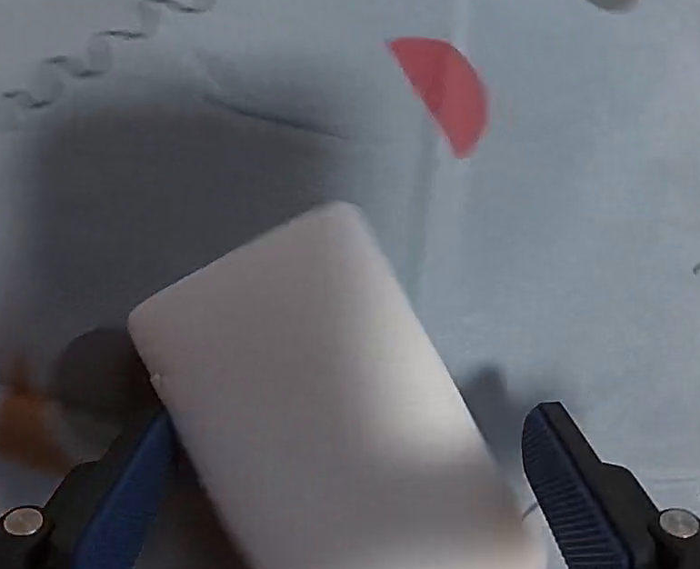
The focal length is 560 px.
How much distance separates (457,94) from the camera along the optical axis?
0.143 meters

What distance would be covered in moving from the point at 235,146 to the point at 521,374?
3.61 inches

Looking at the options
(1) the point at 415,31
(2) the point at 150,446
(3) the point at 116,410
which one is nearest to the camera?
(2) the point at 150,446

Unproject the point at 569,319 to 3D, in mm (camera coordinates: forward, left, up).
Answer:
(138, -57, -10)

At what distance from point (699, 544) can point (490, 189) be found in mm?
100

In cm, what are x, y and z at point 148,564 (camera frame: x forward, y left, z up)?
(11.8, 4.9, -6.9)

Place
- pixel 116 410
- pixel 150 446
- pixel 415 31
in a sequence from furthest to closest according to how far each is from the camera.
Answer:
1. pixel 415 31
2. pixel 116 410
3. pixel 150 446

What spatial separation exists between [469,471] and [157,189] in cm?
9.7

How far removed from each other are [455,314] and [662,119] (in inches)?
3.68

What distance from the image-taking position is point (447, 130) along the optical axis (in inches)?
5.55

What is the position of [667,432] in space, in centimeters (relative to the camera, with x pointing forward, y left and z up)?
(13.6, -9.0, -4.3)

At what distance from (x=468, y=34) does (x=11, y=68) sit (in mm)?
133

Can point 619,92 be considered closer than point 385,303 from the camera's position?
No

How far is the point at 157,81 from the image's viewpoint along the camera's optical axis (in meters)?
0.135

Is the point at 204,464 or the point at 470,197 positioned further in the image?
the point at 470,197

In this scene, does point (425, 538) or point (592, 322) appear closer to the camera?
point (425, 538)

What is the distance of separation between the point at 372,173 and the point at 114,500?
0.314 ft

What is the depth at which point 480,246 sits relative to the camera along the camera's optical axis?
138 mm

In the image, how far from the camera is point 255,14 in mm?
140

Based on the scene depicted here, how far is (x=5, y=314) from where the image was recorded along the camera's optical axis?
123mm

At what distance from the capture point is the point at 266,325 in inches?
4.17

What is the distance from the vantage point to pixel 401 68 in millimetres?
142

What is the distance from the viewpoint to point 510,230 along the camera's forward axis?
0.457 ft
